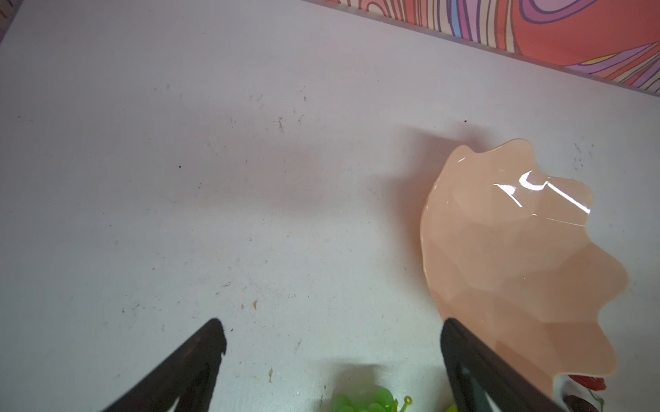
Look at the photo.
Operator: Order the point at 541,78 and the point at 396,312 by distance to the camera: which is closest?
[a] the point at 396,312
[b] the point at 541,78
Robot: a
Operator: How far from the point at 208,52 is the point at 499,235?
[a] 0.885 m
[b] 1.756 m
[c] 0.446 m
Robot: c
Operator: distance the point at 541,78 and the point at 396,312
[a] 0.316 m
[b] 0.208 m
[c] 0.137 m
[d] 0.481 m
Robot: d
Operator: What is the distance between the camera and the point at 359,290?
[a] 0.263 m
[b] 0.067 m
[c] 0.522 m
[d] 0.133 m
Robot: a
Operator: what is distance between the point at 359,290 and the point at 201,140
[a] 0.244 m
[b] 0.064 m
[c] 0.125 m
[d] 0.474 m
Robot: a
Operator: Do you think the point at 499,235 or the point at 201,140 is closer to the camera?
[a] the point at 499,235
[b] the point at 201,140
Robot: b
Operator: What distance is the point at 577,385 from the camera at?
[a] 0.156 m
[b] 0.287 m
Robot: b
